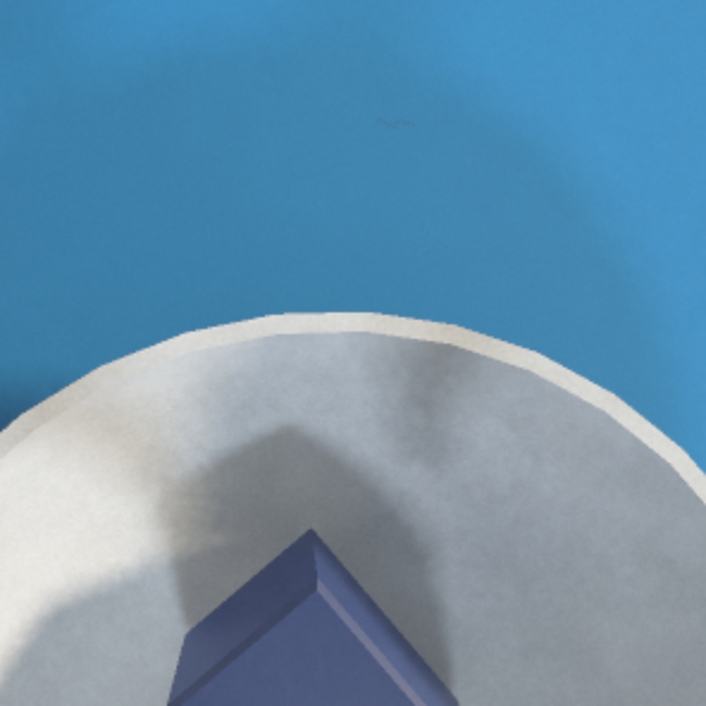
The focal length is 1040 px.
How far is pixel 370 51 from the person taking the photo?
0.676ft

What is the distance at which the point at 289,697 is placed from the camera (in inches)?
6.83

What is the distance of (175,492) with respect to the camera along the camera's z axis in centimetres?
19.9

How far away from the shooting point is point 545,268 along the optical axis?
212mm

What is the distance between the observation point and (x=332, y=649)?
0.173 metres

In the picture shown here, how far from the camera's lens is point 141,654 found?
0.208 meters

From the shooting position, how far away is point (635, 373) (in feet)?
0.706
